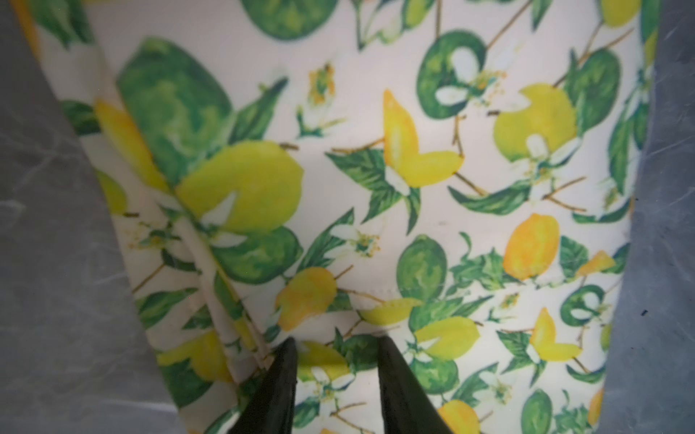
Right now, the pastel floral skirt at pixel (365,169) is 6.8 centimetres from the gripper tips.
